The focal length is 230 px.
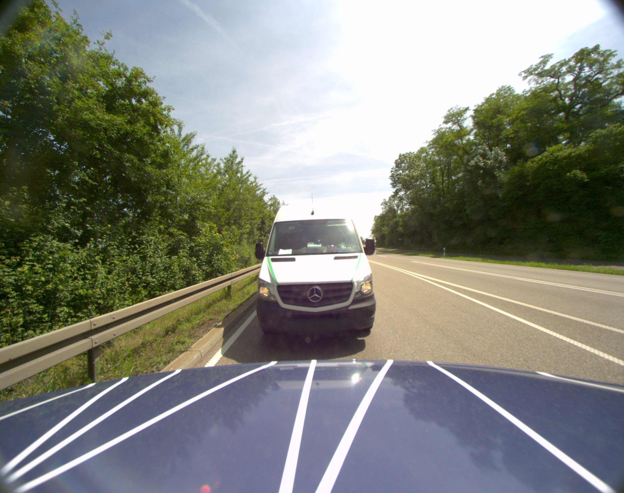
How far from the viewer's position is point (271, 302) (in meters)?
3.20

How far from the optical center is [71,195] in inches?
201

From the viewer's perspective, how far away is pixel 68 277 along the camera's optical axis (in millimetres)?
4361

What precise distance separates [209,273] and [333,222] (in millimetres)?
6330

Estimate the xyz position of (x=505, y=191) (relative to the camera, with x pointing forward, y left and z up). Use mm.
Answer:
(21099, -18275, 5160)

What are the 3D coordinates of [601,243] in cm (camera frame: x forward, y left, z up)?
(1524, -1994, 22)

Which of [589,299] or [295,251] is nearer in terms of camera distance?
[295,251]

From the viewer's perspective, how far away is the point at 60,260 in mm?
4059

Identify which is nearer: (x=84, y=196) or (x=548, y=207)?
(x=84, y=196)

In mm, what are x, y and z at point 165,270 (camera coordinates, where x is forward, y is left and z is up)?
(7312, 4684, -756)

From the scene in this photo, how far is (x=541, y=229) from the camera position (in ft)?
66.0

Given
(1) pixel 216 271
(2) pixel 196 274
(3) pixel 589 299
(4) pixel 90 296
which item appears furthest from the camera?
(1) pixel 216 271

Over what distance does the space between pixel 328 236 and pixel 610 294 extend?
8.34 metres

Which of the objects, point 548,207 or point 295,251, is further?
point 548,207

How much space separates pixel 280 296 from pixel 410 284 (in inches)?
286

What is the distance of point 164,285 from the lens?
6.83 metres

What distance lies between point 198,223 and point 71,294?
19.7 ft

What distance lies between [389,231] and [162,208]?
70.7 m

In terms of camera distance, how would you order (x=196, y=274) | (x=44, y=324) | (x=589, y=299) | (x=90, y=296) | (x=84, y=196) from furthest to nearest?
(x=196, y=274) > (x=589, y=299) > (x=84, y=196) > (x=90, y=296) > (x=44, y=324)

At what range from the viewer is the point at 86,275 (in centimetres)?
493

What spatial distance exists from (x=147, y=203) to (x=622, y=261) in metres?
25.4

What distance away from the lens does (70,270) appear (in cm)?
453

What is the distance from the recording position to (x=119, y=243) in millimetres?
5714
